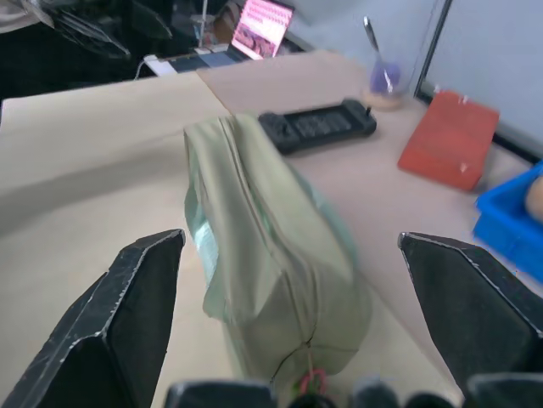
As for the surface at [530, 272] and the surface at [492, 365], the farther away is the surface at [530, 272].
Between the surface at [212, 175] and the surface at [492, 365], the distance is 21.5 cm.
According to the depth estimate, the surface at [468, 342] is 7.2 cm from the camera.
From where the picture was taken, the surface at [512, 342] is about 6.1 cm away.
